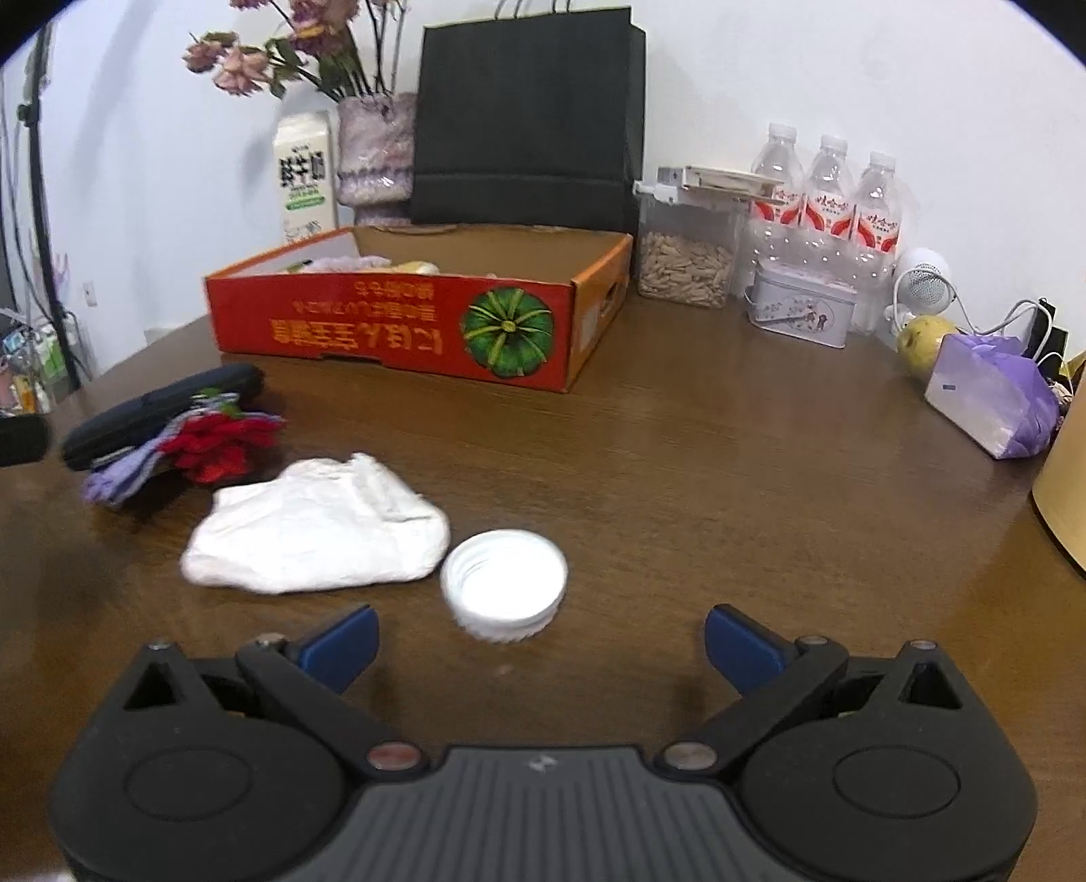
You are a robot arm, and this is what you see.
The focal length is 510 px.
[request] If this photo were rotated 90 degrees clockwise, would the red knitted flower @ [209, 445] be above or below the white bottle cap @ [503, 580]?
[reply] above
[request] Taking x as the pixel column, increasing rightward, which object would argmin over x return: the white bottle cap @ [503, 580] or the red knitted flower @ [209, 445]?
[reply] the red knitted flower
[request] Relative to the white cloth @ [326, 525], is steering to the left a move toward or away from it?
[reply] toward
